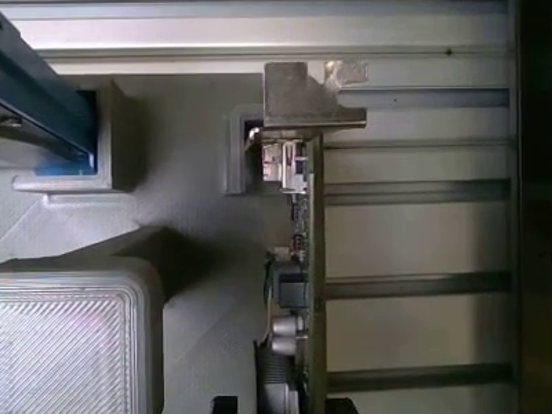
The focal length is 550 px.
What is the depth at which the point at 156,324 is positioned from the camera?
0.268ft

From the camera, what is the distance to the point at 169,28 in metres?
0.22

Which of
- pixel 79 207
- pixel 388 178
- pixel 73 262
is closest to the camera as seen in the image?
pixel 73 262

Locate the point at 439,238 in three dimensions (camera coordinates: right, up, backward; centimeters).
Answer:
(7.0, -1.3, -23.7)

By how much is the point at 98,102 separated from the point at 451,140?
0.15 m

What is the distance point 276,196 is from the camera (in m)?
0.22

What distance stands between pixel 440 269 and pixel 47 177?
0.16m

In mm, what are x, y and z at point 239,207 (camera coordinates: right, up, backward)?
(-15, 0, -222)

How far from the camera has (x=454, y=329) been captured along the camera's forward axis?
23.8cm

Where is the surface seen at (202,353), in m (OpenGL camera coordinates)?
(-0.030, -0.060, -0.220)

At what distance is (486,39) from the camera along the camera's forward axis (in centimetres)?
23.9

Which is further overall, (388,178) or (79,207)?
(388,178)

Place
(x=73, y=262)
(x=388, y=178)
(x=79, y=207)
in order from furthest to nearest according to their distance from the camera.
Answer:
(x=388, y=178), (x=79, y=207), (x=73, y=262)

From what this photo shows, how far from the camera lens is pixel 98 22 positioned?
22.0 cm

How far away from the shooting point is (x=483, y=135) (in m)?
0.24

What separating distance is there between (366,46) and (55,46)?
0.13 meters

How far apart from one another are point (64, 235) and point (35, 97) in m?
0.10

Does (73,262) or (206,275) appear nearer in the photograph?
(73,262)

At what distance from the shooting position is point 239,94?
0.730 feet

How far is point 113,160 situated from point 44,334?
110 mm

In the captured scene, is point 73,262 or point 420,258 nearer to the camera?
point 73,262

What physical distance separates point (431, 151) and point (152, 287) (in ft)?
0.59

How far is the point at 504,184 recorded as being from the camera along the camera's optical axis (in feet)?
0.79
